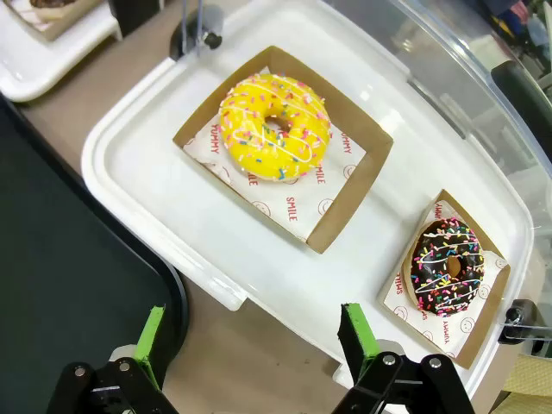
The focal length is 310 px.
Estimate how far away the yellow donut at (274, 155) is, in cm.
25.3
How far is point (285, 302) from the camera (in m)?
0.244
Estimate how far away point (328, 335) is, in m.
0.247
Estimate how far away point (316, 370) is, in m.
0.247
